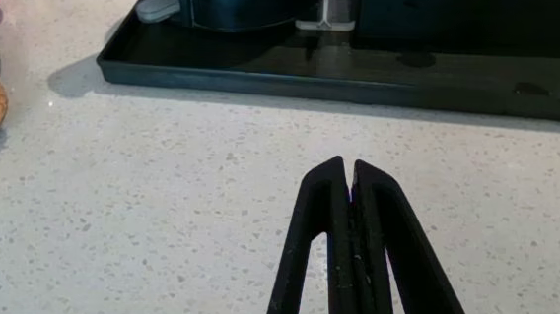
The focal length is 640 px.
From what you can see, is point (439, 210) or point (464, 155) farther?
point (464, 155)

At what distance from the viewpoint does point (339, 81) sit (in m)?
0.43

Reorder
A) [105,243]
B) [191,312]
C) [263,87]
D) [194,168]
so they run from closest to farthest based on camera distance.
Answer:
[191,312] → [105,243] → [194,168] → [263,87]

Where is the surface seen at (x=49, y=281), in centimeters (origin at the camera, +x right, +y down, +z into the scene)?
(-11.2, 6.1, 30.8)

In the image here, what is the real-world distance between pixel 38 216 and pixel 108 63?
0.13 metres

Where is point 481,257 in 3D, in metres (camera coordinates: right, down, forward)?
(0.103, 0.052, 0.321)

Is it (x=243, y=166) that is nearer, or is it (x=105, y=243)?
(x=105, y=243)

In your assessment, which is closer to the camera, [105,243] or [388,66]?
[105,243]

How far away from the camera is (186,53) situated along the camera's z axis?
0.48 metres

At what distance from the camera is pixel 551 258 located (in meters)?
0.32

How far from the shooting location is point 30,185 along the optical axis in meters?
0.36

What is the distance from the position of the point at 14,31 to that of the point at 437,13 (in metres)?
0.32

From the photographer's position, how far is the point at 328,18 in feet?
1.70

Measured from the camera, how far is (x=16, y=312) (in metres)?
0.29

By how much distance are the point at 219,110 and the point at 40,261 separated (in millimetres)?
159

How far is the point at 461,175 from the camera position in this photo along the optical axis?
0.37m

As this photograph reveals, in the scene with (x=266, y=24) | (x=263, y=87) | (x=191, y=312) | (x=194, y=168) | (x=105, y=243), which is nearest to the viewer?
(x=191, y=312)

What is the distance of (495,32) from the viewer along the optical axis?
0.49 m

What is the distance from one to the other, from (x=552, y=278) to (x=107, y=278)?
0.723 ft

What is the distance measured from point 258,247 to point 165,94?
161 mm

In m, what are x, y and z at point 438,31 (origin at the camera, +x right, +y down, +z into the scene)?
(0.120, -0.094, 0.490)

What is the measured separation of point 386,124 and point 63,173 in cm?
20.2

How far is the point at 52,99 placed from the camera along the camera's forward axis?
0.44 meters
